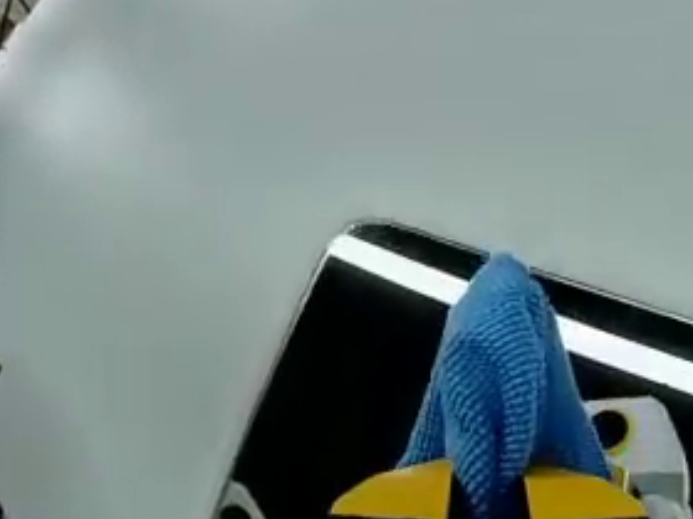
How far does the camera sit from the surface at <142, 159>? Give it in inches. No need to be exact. 10 in
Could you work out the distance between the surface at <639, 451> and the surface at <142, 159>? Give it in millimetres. 248 mm
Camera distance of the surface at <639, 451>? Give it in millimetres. 108 mm
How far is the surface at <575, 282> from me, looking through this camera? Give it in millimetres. 134 mm
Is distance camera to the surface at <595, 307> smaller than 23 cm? yep
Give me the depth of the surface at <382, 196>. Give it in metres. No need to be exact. 0.18 m
